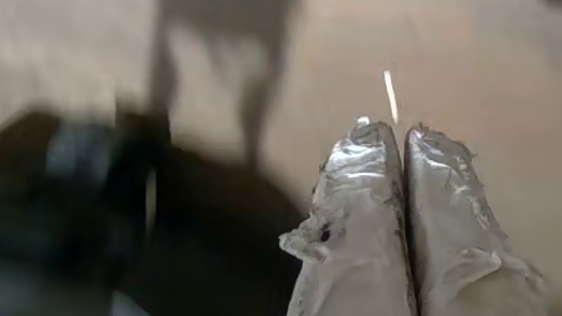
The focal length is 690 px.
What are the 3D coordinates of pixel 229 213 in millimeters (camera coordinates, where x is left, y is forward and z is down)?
(52, 703, 57)

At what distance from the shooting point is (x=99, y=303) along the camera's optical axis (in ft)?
1.561

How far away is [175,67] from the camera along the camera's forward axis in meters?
0.637

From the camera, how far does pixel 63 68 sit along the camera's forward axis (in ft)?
2.226

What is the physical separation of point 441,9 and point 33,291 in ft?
1.180

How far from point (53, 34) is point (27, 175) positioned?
15.0 centimetres

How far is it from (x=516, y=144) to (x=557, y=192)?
0.058 metres

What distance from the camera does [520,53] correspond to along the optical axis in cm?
52.7

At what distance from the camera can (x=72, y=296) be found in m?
0.476

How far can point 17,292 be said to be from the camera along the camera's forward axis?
47.4 centimetres

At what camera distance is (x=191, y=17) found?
607mm

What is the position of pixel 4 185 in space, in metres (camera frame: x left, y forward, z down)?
(0.219, 0.567, 0.023)

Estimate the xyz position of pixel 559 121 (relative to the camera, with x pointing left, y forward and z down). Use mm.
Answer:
(-224, 543, -29)

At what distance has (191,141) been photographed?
0.673 meters

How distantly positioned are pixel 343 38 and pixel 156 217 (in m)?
0.232

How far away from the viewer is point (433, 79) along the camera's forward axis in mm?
562

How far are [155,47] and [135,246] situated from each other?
189mm

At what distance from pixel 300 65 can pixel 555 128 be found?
0.716 feet
